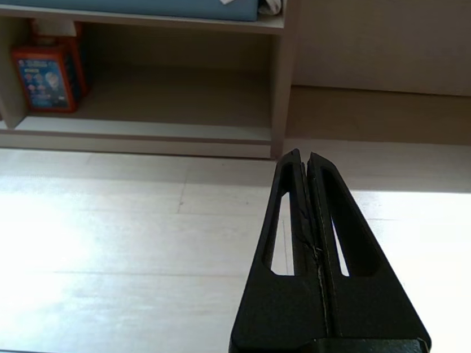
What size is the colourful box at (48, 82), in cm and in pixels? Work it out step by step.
Physical size ≈ 19.4 cm
Edges: (39, 46), (56, 111)
Size in the image = √((56 − 39)² + (111 − 46)²) = 67 px
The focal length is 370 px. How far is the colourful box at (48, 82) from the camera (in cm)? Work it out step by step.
Depth = focal length × physical size / size in the image = 370 × 19.4 / 67 = 107.1 cm
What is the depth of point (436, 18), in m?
1.412
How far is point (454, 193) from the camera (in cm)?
112.8
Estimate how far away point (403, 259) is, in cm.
91.7
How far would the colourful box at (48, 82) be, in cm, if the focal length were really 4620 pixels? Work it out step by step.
Depth = focal length × physical size / size in the image = 4620 × 19.4 / 67 = 1337.7 cm
